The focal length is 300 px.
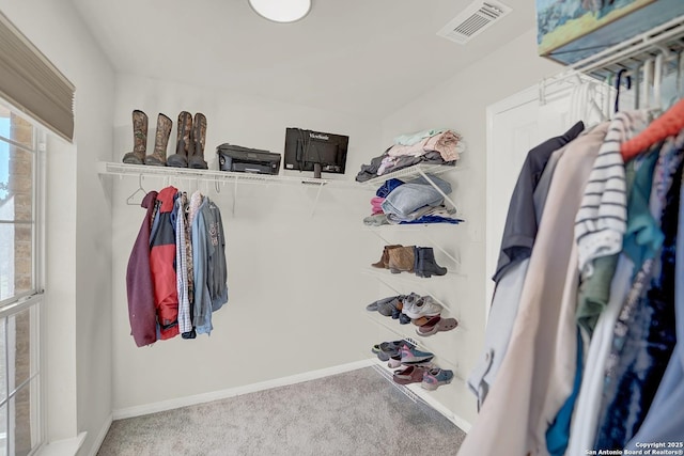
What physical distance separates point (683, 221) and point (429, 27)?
4.89ft

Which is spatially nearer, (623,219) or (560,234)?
(623,219)

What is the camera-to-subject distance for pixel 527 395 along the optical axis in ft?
1.90

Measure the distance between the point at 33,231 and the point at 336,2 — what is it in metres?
1.72

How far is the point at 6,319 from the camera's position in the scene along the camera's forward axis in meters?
1.19

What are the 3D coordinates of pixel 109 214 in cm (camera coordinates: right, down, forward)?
(-151, -9, 195)

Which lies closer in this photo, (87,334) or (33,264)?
(33,264)

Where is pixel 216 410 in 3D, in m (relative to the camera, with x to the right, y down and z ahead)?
(-0.89, 1.29, 2.13)

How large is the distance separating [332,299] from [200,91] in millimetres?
1964

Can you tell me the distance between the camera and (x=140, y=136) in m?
1.82

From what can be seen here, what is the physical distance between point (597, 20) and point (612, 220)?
428 mm

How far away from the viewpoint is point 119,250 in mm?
2018

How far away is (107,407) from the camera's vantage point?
1916 mm

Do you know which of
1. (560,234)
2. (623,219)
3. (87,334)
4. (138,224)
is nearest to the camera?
(623,219)

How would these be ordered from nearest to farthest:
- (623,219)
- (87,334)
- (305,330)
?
1. (623,219)
2. (87,334)
3. (305,330)

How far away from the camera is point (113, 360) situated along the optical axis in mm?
2025

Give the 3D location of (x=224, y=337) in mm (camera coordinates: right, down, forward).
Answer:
(-897, 844, 2311)

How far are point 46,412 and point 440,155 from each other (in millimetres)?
2427

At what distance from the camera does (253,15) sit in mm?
1468

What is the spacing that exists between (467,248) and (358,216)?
1095 millimetres

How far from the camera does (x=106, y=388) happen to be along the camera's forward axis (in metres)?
1.90

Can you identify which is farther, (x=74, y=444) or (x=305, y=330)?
(x=305, y=330)

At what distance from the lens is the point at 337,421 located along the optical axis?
79.4 inches
